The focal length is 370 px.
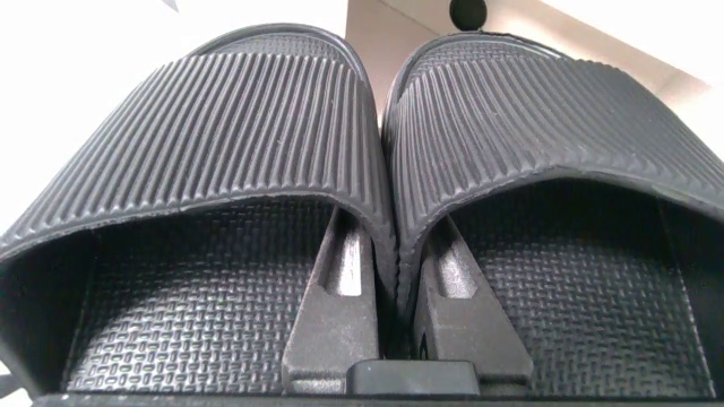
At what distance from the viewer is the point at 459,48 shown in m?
0.150

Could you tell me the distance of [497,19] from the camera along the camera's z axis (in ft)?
1.756
